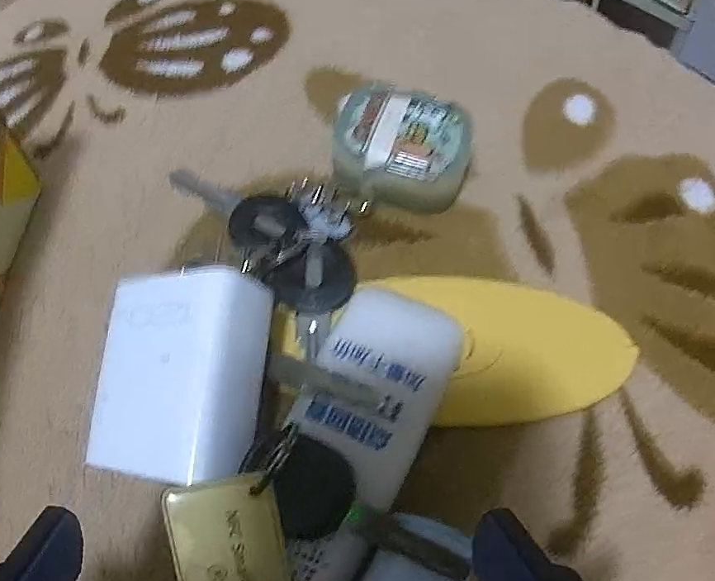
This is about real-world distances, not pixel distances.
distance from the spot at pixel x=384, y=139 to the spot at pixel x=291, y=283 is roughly 71 mm
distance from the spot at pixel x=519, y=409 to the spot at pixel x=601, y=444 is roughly 34 mm
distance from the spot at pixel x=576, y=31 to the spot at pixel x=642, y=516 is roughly 315 mm
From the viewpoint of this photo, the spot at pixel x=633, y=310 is 188 mm away.
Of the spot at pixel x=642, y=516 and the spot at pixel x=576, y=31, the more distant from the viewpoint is the spot at pixel x=576, y=31.
